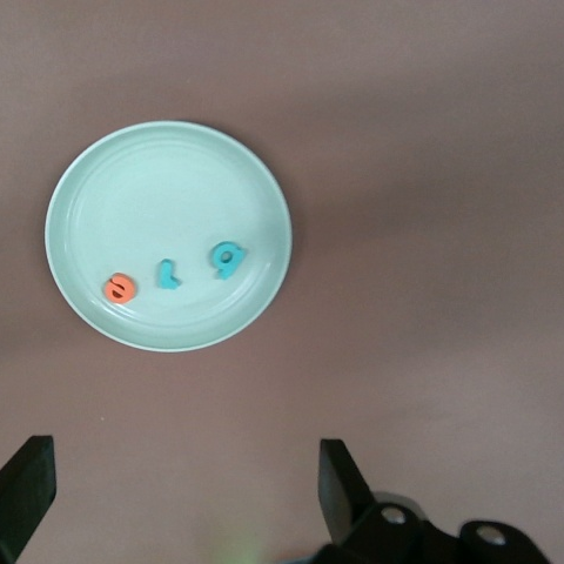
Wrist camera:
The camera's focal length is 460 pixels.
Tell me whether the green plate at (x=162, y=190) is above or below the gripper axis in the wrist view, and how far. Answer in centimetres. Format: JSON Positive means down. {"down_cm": -11.1}
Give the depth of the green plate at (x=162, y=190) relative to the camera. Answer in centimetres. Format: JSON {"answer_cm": 37.2}
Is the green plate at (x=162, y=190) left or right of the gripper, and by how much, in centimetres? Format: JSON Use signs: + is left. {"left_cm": 3.5}
